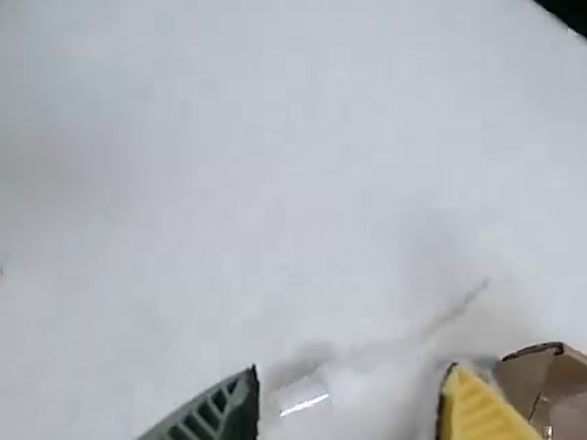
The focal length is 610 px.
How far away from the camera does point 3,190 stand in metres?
0.291

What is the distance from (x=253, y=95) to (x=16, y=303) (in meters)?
0.161

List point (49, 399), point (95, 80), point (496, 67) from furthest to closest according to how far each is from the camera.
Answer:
1. point (496, 67)
2. point (95, 80)
3. point (49, 399)

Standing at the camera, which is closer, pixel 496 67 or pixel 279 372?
pixel 279 372

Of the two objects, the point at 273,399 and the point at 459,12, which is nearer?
the point at 273,399

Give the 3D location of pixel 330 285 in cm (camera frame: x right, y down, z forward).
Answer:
(1.9, 3.4, 31.1)

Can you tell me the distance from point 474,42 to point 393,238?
0.147 m

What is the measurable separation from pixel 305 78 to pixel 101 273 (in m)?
0.157

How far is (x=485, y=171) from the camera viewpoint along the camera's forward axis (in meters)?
0.356

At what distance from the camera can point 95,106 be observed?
317mm

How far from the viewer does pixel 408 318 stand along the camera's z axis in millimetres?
314

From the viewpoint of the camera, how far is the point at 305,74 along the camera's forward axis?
1.162 feet

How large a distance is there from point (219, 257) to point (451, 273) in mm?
125

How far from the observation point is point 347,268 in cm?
31.6

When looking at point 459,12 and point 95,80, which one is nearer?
point 95,80

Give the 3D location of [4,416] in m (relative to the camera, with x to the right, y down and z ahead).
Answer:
(-0.122, 0.083, 0.258)

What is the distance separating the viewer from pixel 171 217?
1.001 feet

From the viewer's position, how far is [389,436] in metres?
0.291

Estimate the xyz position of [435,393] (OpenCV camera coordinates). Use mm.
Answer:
(72, 87, 304)

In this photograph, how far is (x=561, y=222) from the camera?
0.356m

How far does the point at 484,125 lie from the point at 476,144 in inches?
0.58

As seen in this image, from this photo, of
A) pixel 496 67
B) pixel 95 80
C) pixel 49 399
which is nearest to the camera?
pixel 49 399

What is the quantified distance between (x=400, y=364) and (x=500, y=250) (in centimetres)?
9.1
